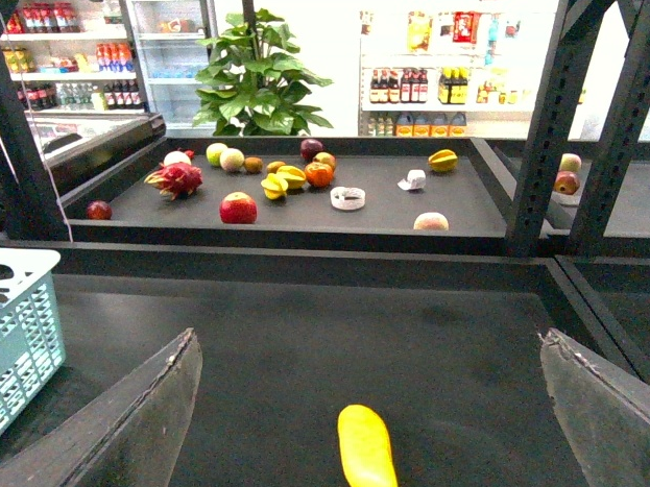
Q: In this picture, how far from the camera is the spot at pixel (135, 169)? Use centimeters. Roughly is fine. Number only.
A: 139
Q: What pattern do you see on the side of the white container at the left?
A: A grid of small holes
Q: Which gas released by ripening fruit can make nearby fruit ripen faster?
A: Ripening fruit releases ethylene, which speeds up ripening nearby.
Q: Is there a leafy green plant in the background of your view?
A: Yes, there is.
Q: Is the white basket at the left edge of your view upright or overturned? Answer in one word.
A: Upright
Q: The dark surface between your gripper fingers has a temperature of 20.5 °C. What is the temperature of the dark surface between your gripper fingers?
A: The dark surface is at 20.5 °C.
Q: Which one is deeper in the image, the spot at (366, 447) or the black upright post at (547, 116)?
A: black upright post
Q: Depth of the spot at pixel (642, 357) from the viewer? Use centimeters. Roughly is fine. Number only.
A: 58
